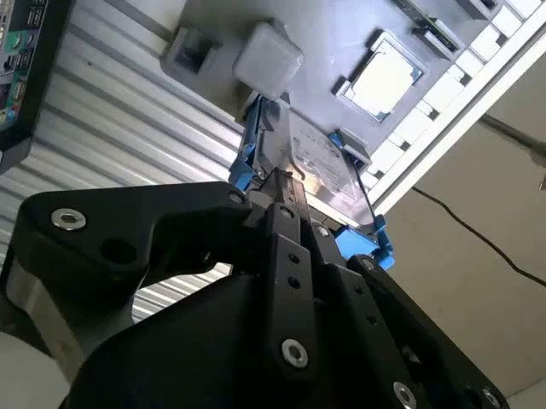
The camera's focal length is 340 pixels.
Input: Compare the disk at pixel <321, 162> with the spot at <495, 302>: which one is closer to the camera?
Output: The disk at pixel <321, 162>.
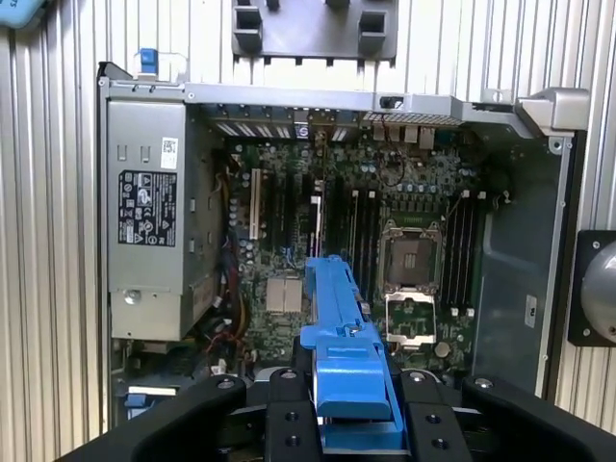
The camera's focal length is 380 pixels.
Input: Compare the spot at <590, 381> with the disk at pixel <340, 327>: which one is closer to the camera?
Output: The disk at pixel <340, 327>.
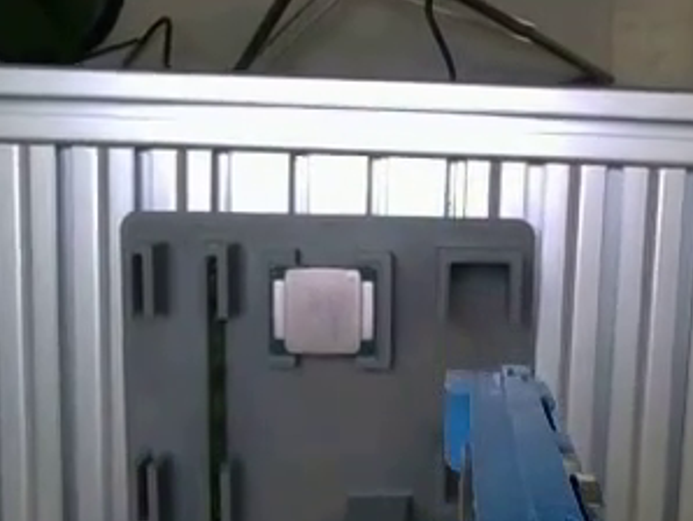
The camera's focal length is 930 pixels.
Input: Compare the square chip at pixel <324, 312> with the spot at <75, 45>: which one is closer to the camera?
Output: The square chip at pixel <324, 312>.
